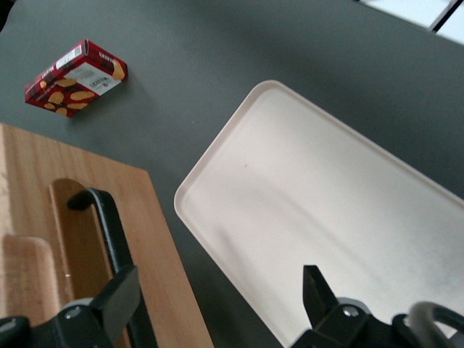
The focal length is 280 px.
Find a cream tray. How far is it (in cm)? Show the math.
Pixel: (325, 209)
Edges: (198, 161), (417, 301)
Size in pixels = √((417 - 198)² + (301 - 161)²) = 260 px
Real size ≈ 35.2 cm
Depth = focal length × real size / size in pixels = 280 × 35.2 / 260 = 37.9 cm
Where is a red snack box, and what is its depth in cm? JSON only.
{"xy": [75, 79], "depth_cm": 58.3}
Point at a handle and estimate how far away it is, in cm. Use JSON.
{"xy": [108, 220], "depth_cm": 18.2}
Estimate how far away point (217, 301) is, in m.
0.417
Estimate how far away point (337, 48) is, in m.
0.406
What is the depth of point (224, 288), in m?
0.415
